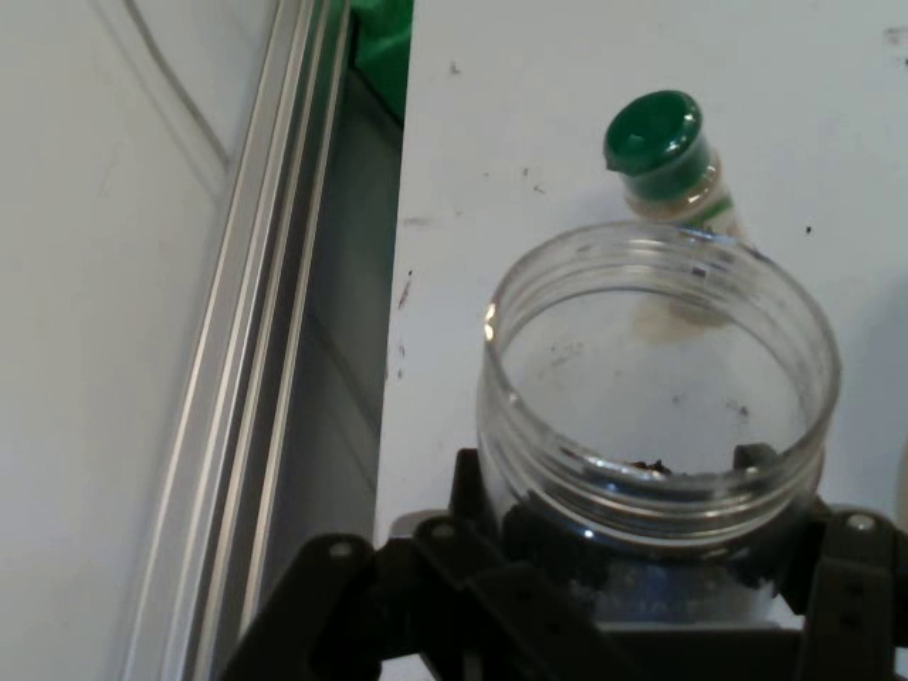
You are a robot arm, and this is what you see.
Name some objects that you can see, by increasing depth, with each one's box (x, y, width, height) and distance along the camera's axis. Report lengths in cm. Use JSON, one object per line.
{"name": "green-capped spice bottle", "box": [604, 91, 141, 149], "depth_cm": 31.3}
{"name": "green fabric", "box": [352, 0, 61, 121], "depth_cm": 85.1}

